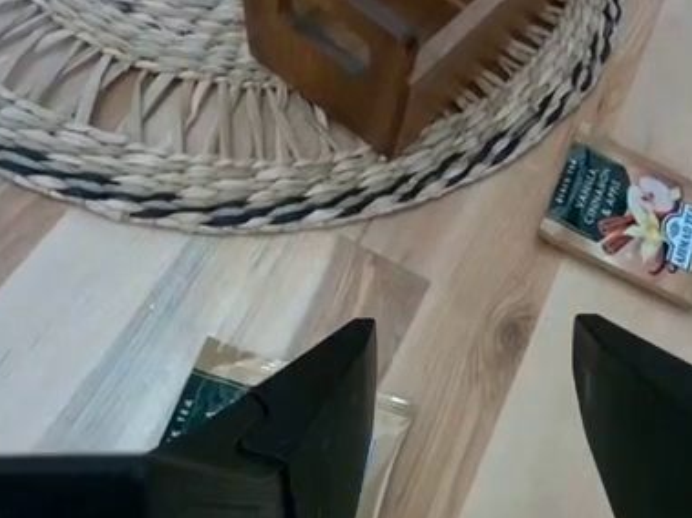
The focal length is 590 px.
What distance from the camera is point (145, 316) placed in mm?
216

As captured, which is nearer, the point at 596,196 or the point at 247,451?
the point at 247,451

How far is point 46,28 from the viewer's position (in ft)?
0.83

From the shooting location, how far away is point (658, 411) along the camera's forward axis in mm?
70

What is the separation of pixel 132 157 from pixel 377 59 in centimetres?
10.2

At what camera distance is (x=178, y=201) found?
22.9 centimetres

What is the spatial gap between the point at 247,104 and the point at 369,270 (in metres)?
0.09

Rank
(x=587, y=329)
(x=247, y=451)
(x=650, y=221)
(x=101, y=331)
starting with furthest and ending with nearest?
(x=650, y=221) → (x=101, y=331) → (x=587, y=329) → (x=247, y=451)

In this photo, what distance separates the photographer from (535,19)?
275mm

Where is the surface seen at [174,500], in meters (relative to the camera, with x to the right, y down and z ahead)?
(-0.011, 0.016, 0.041)

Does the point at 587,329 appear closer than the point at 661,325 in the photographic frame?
Yes

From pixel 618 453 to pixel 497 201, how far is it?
169 millimetres

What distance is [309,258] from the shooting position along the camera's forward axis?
22.7cm

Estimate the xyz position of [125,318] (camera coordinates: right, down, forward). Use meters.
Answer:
(-0.075, 0.020, 0.215)

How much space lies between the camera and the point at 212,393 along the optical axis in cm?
20.6

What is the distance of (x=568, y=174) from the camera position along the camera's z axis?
24.5cm

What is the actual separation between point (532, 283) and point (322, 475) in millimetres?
174

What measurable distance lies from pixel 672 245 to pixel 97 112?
23.9 centimetres

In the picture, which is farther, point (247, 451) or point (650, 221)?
point (650, 221)

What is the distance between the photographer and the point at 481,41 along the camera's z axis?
229mm

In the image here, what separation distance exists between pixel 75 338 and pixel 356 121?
0.13 metres

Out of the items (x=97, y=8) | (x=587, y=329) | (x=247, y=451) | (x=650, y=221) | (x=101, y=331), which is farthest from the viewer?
(x=97, y=8)

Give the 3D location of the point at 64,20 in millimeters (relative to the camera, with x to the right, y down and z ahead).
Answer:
(-114, -98, 256)
